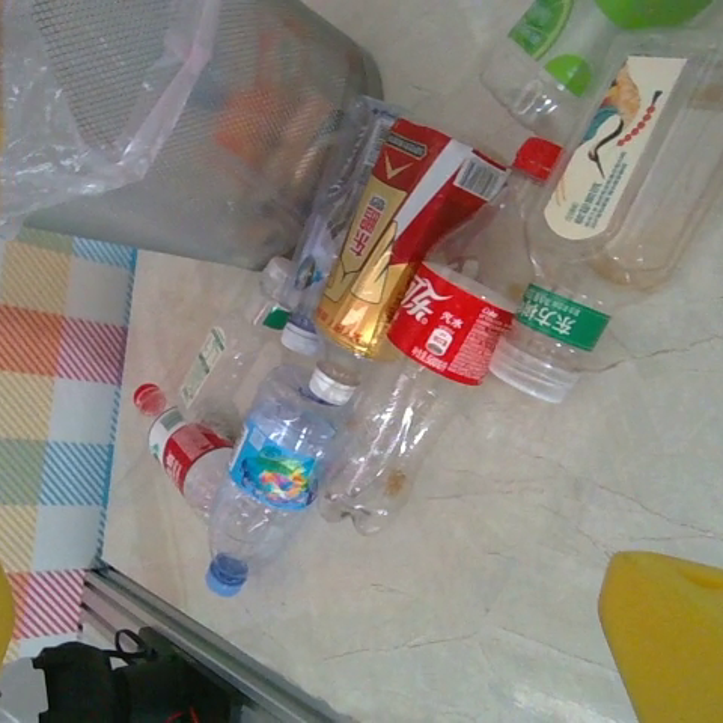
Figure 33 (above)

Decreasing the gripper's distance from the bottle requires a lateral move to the right.
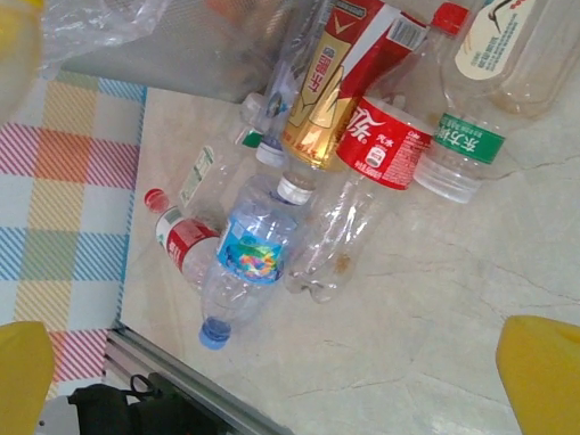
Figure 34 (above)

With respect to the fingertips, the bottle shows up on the right side of the frame.
